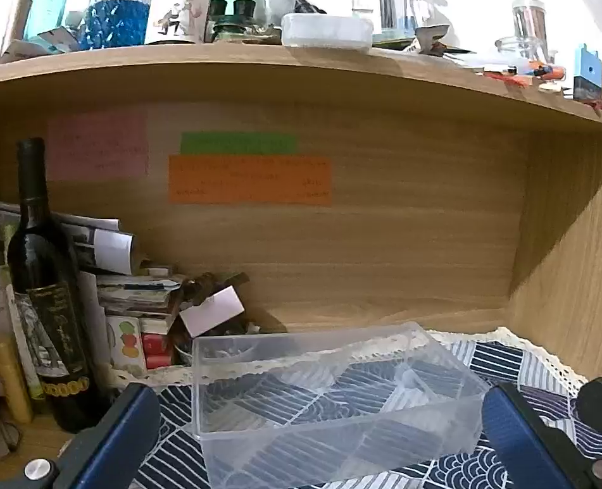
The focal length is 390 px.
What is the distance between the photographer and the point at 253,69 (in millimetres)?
277

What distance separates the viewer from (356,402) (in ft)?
1.327

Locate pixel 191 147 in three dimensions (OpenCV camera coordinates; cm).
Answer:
(-13.6, -12.2, 46.0)

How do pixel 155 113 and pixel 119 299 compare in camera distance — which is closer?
pixel 119 299

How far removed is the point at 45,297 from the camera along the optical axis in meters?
0.285

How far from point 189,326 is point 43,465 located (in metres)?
0.379

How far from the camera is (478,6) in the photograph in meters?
0.473

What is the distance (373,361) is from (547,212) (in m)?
0.332

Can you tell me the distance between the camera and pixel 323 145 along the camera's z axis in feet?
1.593

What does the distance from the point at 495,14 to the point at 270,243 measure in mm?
492

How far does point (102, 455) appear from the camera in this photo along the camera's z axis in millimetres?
69

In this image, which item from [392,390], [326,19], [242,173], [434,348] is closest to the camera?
[326,19]

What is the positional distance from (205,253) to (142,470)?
28.2 centimetres

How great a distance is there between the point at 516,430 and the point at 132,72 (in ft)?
1.049

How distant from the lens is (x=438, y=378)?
0.382 meters

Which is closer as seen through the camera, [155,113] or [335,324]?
[155,113]

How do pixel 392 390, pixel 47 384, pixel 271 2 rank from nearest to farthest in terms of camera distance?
pixel 47 384, pixel 271 2, pixel 392 390

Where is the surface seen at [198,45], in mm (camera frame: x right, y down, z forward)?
(-73, -141, 242)

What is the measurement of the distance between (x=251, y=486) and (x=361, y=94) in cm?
36.9

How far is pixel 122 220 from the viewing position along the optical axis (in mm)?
464

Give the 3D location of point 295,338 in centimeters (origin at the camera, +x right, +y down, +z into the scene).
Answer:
(-0.7, 10.1, 41.0)

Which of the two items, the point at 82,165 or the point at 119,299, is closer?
the point at 119,299

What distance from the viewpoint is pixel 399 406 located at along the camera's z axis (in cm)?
39.3
